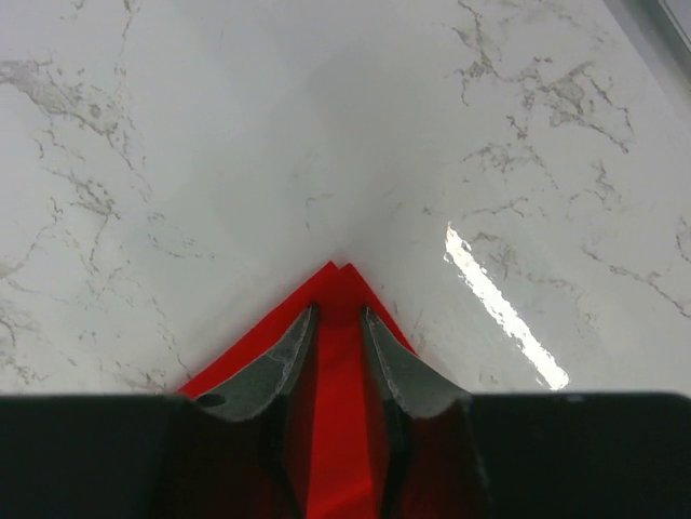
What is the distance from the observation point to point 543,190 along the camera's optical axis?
0.460ft

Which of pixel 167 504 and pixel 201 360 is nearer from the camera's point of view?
pixel 167 504

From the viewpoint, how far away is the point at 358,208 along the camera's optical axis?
149 mm

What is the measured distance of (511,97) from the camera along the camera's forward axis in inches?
5.33

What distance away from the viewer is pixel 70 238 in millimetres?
165

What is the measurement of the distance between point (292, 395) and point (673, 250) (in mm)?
134

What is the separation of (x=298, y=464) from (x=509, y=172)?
11.0 cm

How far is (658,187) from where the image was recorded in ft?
0.445

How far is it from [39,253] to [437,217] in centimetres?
15.7

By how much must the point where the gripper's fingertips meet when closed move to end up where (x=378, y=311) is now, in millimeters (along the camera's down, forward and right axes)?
(-2, 6, 15)

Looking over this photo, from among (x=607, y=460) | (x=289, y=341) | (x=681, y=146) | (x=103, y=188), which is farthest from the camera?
(x=103, y=188)

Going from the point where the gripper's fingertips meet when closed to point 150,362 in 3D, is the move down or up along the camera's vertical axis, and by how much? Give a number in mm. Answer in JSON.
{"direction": "down", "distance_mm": 21}

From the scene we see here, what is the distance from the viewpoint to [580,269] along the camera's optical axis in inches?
5.67

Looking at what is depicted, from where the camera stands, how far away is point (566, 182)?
139mm

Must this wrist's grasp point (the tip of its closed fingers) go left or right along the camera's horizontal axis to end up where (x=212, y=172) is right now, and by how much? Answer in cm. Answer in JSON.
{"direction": "left", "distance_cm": 4.6}

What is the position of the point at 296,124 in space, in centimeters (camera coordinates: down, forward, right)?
(-4.7, 14.5, -1.6)

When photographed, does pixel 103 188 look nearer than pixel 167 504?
No

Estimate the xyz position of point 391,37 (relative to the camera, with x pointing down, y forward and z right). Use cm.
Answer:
(-7.2, 13.6, 1.6)

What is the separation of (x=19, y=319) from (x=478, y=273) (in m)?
0.187

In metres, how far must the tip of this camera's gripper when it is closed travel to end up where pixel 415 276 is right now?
0.032

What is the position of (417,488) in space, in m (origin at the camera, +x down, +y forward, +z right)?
(0.033, 0.061, 0.011)

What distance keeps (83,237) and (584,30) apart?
7.50 inches

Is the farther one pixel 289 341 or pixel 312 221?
pixel 312 221

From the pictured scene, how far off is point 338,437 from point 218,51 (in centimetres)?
15.0

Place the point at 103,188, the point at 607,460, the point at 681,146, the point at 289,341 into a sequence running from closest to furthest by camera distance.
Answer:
1. the point at 607,460
2. the point at 289,341
3. the point at 681,146
4. the point at 103,188

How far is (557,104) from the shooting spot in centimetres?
13.4

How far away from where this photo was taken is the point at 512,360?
6.05 inches
